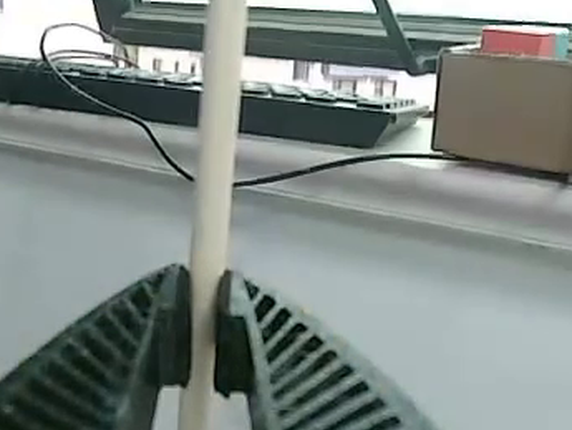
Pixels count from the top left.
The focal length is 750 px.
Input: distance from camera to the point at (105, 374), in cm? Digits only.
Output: 10
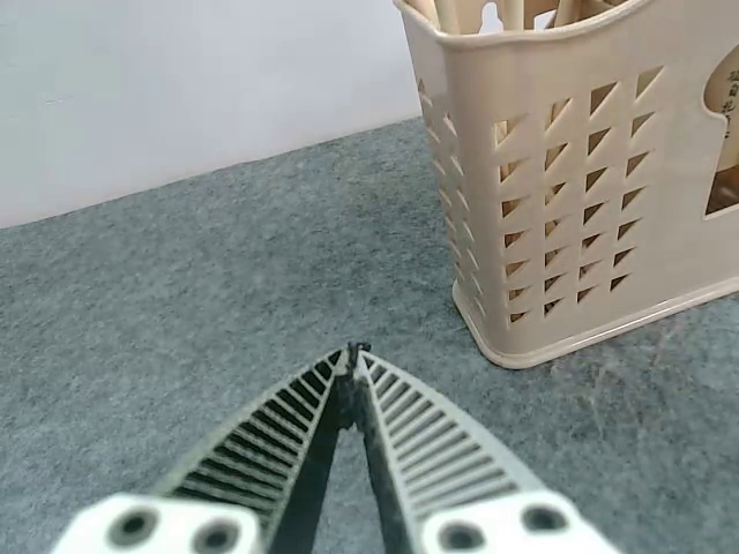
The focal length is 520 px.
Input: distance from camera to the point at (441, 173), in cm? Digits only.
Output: 22
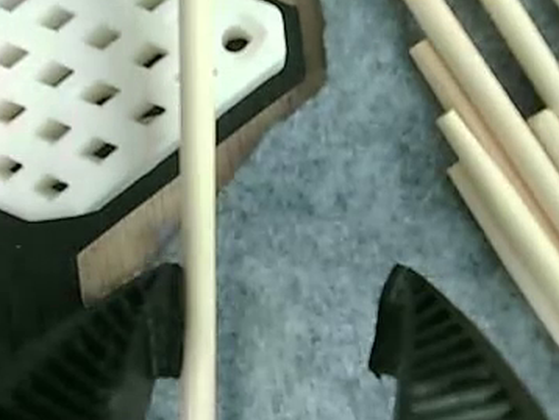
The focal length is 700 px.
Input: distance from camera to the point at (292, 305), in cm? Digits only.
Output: 14
